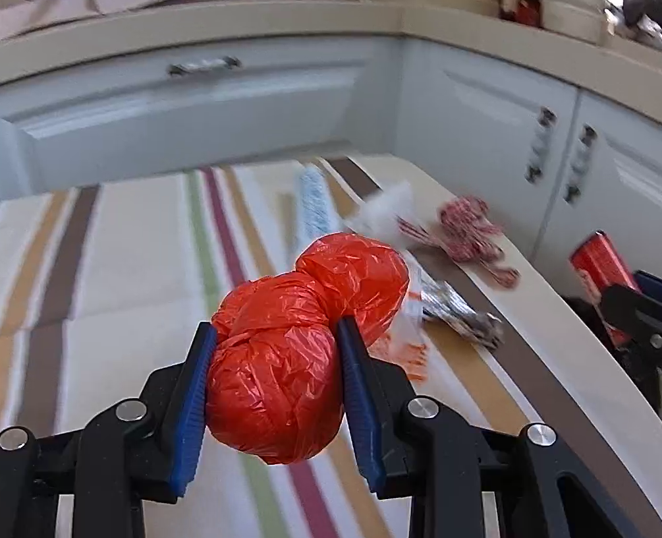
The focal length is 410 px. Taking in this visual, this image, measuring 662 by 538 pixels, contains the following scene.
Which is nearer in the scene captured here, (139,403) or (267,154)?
(139,403)

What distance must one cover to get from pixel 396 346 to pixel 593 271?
0.119 meters

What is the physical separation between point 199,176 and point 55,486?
39.5cm

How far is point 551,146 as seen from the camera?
542 millimetres

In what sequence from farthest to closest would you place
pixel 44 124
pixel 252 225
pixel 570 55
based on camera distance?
pixel 44 124
pixel 570 55
pixel 252 225

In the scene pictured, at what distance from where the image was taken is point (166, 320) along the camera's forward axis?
0.247 meters

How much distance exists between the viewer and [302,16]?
1.930 ft

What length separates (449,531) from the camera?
5.3 cm

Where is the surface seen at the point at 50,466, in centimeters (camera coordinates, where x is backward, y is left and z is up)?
(-6.0, 5.4, -4.2)

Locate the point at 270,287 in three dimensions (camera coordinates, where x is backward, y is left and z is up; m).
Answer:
(-0.123, 0.018, -0.006)

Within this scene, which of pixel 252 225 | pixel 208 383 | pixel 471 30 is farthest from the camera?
pixel 471 30

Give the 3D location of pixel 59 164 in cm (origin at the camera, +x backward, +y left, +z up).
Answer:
(-53.3, 43.8, 16.5)

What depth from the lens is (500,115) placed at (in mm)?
610

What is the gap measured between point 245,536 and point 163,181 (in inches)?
14.24

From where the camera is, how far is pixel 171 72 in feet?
1.750

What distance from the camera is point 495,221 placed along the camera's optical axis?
2.291 feet

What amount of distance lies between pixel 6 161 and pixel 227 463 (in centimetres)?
61.5

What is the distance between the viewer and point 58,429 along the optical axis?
0.560 feet

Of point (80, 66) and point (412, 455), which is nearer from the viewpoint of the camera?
point (412, 455)

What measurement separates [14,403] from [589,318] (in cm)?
68.4

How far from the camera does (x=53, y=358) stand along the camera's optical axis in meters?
0.207

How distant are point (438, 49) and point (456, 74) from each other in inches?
2.44

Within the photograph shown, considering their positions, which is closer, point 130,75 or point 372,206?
point 372,206
